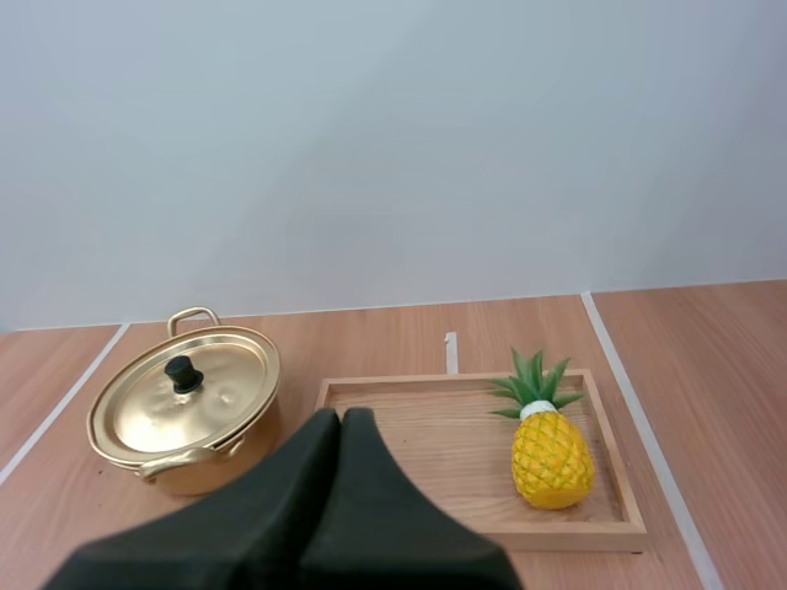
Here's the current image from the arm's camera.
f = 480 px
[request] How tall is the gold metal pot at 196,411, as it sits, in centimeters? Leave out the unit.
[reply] 10.0
